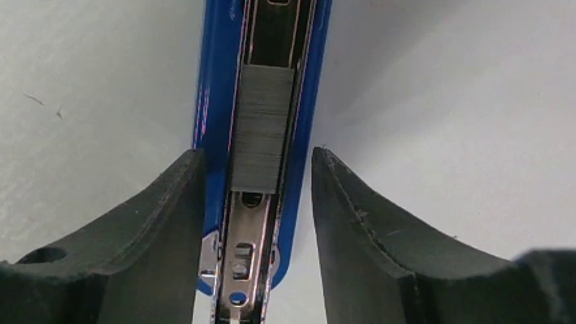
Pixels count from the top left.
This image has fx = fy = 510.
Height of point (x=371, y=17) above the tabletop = 0 cm
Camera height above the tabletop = 14 cm
